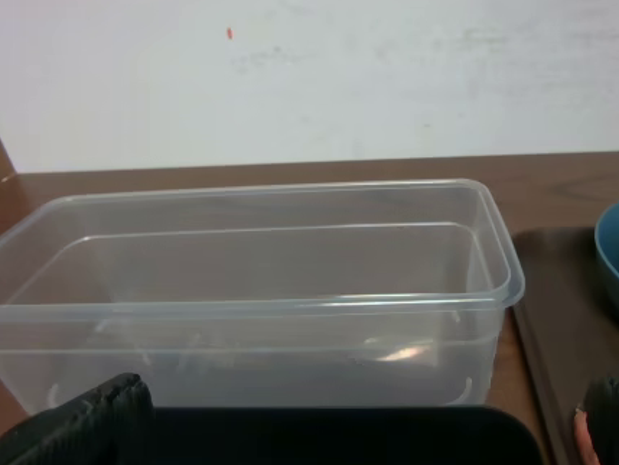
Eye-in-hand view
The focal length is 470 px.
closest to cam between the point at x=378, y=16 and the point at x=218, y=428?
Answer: point at x=218, y=428
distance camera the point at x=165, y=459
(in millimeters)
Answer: 266
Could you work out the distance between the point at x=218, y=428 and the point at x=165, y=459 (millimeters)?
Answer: 43
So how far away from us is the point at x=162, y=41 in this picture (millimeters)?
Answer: 566
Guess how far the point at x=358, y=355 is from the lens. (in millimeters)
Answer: 246
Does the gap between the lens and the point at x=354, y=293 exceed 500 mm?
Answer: no
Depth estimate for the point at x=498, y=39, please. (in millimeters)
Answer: 502
